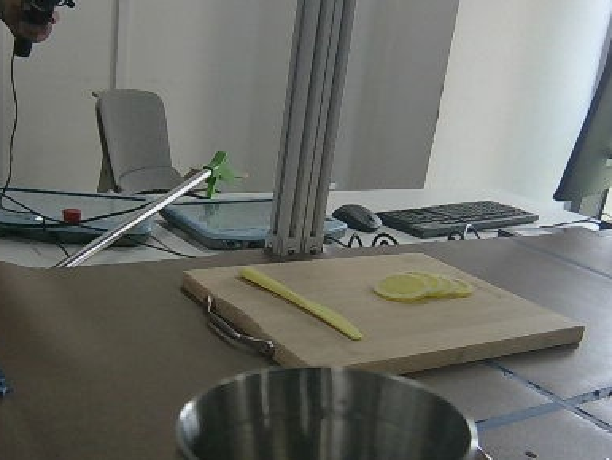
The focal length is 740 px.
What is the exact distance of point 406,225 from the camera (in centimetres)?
151.3

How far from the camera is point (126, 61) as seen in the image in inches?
105.75

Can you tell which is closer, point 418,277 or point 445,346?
point 445,346

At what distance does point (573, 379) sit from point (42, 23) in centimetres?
115.6

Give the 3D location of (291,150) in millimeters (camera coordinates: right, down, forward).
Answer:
(-16, -89, 838)

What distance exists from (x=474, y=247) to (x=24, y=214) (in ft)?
2.29

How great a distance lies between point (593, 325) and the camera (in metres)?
0.80

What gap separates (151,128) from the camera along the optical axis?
232.1 cm

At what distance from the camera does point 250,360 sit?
59.5 centimetres

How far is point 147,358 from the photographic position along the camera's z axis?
1.875 feet

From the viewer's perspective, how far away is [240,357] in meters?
0.60

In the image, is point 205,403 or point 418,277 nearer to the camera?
point 205,403

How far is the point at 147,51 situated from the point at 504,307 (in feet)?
7.34

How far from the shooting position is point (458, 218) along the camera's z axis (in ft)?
5.34

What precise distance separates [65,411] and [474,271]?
59.5 cm

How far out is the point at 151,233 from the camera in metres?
1.25

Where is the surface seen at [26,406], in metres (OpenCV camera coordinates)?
(-0.187, 0.118, 0.478)

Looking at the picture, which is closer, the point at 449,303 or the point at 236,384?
the point at 236,384

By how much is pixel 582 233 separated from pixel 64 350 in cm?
93.7

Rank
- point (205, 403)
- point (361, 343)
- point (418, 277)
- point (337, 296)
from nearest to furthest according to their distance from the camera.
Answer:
point (205, 403)
point (361, 343)
point (337, 296)
point (418, 277)

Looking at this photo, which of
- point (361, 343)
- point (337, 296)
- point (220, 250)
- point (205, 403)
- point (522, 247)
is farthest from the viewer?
point (220, 250)

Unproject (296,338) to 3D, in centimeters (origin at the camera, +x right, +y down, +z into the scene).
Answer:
(-0.8, 9.0, 60.9)

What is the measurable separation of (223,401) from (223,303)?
18.47 inches
